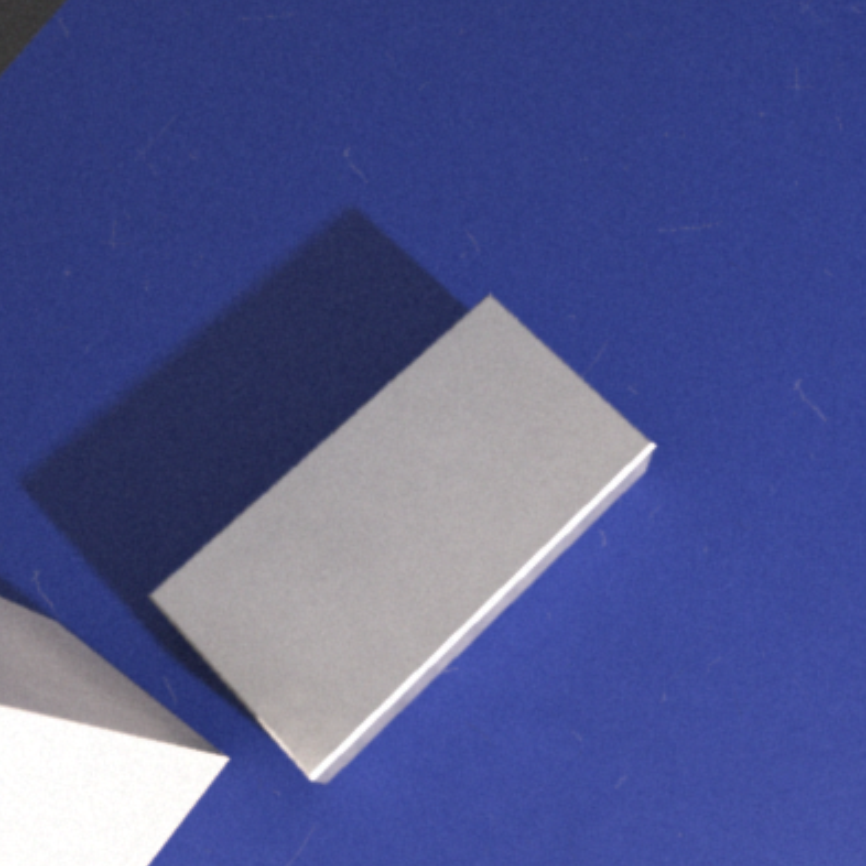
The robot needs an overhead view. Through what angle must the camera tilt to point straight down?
~20°
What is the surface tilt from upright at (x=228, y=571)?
~90°
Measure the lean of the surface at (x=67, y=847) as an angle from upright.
~0°
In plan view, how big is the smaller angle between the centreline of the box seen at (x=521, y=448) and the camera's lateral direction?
~43°
